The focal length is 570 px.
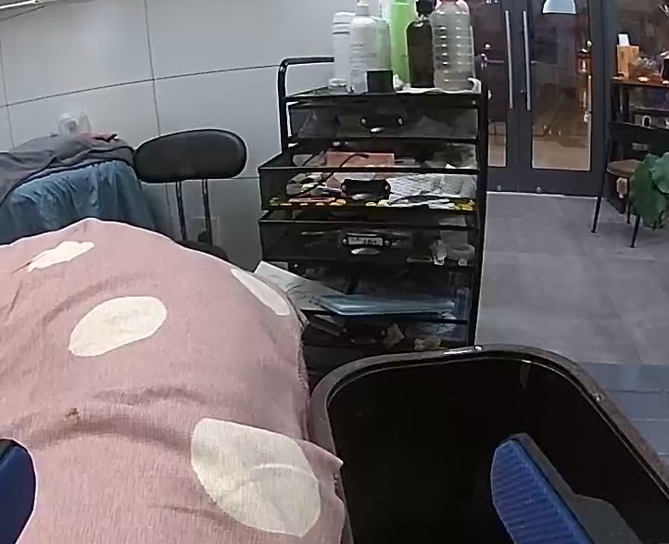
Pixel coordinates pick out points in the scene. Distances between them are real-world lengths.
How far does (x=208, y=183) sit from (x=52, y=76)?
65.1 centimetres

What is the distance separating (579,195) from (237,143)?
11.602ft

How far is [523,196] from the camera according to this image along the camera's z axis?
4187 mm

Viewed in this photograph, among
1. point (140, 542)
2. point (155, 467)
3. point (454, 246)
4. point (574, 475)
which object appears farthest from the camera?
point (454, 246)

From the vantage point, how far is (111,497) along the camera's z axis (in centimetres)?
20.1

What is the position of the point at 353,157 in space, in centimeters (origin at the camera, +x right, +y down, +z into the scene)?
(3.1, -17.8, 87.6)

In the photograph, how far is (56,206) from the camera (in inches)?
43.73

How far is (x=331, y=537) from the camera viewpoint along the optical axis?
0.239m

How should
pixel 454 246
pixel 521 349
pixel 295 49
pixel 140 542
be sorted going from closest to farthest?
pixel 140 542, pixel 521 349, pixel 454 246, pixel 295 49

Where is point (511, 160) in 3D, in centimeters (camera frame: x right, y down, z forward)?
(141.1, -87.5, 432.2)

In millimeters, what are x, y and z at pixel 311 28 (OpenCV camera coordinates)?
(-45, -614, 1347)

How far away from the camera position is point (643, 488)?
0.300m

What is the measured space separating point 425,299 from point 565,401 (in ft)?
1.707

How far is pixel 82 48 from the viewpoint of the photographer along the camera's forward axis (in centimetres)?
149.8

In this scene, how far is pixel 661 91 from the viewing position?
11.688ft

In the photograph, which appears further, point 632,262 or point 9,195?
point 632,262

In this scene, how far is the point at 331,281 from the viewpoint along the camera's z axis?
3.315 feet

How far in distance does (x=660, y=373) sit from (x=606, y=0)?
3.346 meters

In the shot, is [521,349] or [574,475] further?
[521,349]

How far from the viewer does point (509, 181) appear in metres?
4.316

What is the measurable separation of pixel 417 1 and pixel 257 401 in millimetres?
842

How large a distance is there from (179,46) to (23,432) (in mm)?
1422

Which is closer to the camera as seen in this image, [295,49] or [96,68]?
[295,49]
